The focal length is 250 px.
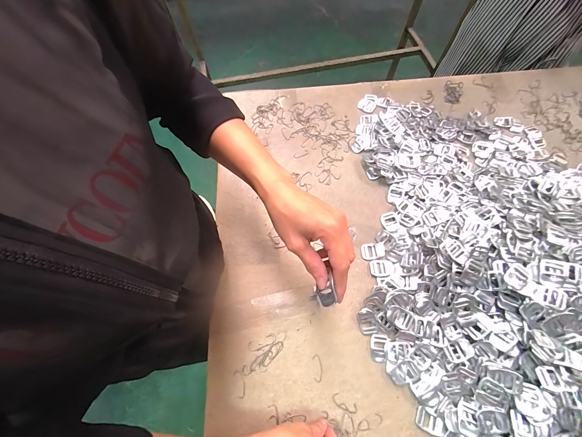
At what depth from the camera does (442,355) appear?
37.6 centimetres

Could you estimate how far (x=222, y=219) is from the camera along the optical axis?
0.50 metres

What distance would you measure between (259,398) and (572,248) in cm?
52.5

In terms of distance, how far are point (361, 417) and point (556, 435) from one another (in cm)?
24.5

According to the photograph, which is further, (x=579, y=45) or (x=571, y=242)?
(x=579, y=45)

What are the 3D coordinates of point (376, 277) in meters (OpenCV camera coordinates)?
(0.151, 0.104, 0.442)

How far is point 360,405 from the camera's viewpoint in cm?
37.0

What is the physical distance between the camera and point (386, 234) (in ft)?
1.53

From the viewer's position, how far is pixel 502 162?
0.52 m

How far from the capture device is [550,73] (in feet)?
2.13

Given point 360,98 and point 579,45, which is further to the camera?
point 579,45

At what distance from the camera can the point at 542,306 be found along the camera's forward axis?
0.35 meters

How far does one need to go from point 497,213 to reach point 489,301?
0.15 m

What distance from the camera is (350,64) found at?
1427 millimetres

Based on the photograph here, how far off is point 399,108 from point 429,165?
163mm

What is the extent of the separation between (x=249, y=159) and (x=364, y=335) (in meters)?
0.33

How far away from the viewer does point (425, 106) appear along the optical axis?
593 millimetres

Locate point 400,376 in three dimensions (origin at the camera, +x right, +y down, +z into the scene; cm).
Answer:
(16.3, 23.4, 37.4)

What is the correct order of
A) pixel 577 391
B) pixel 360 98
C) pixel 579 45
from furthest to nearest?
pixel 579 45 → pixel 360 98 → pixel 577 391

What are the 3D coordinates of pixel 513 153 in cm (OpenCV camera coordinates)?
(47.5, -14.0, 53.8)

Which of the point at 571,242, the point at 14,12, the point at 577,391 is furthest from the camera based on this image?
the point at 571,242

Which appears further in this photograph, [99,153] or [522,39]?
[522,39]

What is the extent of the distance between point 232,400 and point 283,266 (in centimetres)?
21.6
